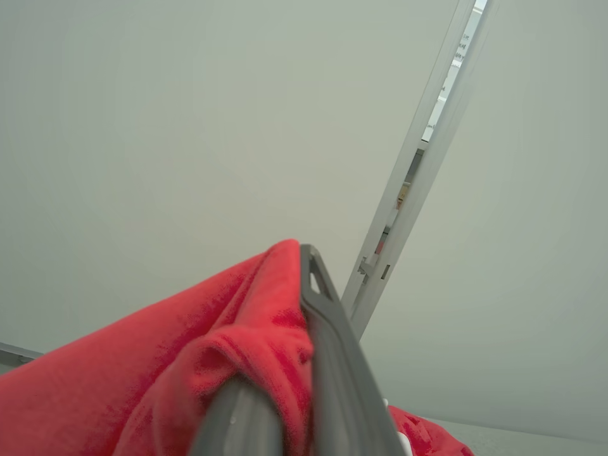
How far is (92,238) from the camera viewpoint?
0.594 meters

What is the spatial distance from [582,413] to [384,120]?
989 millimetres

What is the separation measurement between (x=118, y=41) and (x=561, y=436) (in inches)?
56.46

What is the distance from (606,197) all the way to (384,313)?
548 millimetres

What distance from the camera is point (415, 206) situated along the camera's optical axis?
657mm

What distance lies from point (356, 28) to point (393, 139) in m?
0.207

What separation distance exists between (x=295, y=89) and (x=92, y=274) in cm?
55.2

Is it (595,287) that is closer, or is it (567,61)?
(567,61)

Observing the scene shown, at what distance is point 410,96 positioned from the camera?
59.1 cm

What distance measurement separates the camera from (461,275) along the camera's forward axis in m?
0.705

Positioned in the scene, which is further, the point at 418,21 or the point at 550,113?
the point at 550,113

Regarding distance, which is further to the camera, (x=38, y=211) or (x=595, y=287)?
(x=595, y=287)

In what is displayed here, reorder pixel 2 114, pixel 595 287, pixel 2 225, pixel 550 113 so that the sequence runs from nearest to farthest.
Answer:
1. pixel 2 114
2. pixel 2 225
3. pixel 550 113
4. pixel 595 287

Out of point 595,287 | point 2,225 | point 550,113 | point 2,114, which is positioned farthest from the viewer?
point 595,287

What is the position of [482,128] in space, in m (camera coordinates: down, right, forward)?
(-0.197, 0.351, 0.622)

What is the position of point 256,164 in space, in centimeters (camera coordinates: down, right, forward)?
(-12.2, -9.3, 59.4)

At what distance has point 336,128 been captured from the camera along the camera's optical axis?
1.942ft

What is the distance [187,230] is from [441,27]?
60.7 cm

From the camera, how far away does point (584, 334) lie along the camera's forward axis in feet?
2.566

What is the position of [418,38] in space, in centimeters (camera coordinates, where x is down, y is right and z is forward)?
(-34.2, 20.7, 55.9)

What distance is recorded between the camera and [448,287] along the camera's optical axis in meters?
0.710

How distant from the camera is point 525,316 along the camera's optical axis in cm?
74.9

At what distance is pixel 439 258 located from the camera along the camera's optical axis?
689 mm
